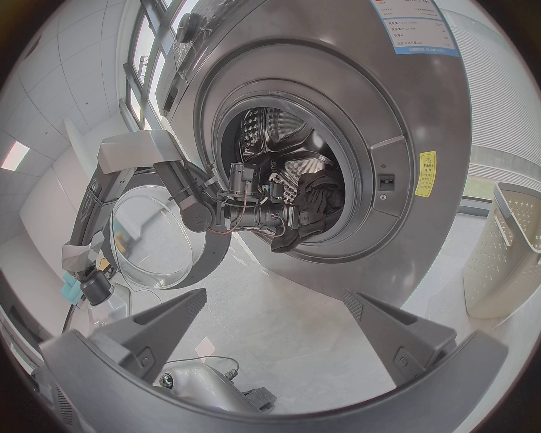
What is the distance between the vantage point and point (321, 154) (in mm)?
465

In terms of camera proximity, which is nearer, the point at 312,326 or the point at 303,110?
the point at 303,110

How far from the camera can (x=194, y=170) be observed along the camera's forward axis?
343 millimetres

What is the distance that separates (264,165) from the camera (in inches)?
22.01

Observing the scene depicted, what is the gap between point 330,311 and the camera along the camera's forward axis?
433 mm

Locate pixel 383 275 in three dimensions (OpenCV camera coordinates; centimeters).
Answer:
(22.8, 12.1, 24.0)

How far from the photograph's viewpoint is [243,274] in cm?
73.1

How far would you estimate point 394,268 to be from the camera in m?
0.210

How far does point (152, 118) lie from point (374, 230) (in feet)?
9.883

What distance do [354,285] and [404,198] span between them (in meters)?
0.278

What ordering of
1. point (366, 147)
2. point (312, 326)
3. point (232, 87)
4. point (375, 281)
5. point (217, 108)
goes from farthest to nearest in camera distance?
point (312, 326), point (375, 281), point (217, 108), point (232, 87), point (366, 147)

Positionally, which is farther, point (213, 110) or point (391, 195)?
point (213, 110)

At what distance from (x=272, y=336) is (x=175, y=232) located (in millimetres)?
476

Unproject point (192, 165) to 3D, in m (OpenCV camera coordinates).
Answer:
(-0.203, -0.131, 0.343)

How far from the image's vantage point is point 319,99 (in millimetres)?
133

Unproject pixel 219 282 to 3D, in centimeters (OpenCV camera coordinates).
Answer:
(-28.1, 36.5, 74.2)

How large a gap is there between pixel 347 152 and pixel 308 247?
0.824ft

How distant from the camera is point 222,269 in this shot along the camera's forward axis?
817 mm

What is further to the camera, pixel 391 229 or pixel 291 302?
pixel 291 302

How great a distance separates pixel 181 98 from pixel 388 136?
1.248ft

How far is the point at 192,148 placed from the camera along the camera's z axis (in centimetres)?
35.2

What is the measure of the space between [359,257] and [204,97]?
1.393ft

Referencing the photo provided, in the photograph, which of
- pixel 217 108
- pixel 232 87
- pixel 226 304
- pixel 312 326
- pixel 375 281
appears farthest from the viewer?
pixel 226 304
